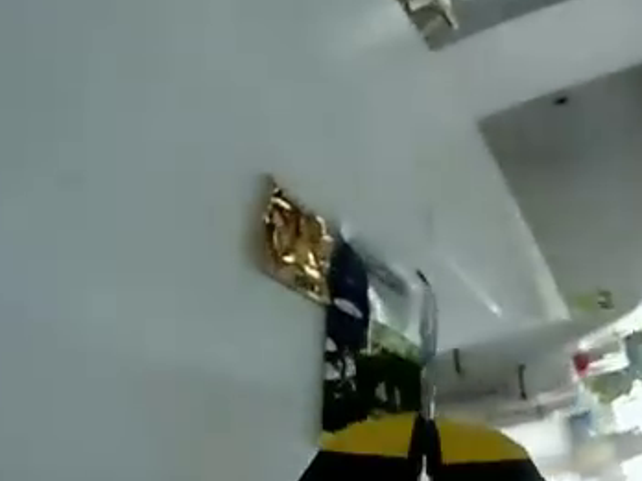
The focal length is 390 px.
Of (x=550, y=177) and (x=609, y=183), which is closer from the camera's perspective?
(x=609, y=183)

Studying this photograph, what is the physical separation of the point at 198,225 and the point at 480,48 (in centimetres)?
256.1

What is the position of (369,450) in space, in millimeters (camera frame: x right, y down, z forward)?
(9, 52, 88)

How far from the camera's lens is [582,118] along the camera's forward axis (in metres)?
2.64

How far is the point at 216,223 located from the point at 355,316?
111mm

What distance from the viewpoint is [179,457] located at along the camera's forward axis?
0.13 m

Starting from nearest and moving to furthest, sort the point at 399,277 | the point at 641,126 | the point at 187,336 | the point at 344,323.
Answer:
the point at 187,336
the point at 344,323
the point at 399,277
the point at 641,126

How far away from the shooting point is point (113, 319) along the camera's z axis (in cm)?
13.5

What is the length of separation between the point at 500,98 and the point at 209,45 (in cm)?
271.2

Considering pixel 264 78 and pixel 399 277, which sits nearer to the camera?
pixel 264 78

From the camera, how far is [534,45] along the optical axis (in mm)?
2036

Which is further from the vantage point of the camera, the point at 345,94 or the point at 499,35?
the point at 499,35

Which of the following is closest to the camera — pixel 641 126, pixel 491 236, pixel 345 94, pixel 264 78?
pixel 264 78

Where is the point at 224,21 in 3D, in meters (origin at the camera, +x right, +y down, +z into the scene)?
(-0.079, -0.152, 0.242)

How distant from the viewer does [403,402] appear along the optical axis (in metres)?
0.26

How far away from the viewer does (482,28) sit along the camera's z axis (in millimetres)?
2079

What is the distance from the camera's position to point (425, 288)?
36.2 cm

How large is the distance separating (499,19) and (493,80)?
1.472 ft

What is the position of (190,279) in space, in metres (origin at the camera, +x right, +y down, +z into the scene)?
(-0.061, 0.017, 0.172)

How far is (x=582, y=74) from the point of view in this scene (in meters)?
2.09

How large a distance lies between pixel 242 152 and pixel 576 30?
265.5cm

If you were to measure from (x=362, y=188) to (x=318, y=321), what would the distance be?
0.14 meters

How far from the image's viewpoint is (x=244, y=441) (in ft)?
0.52
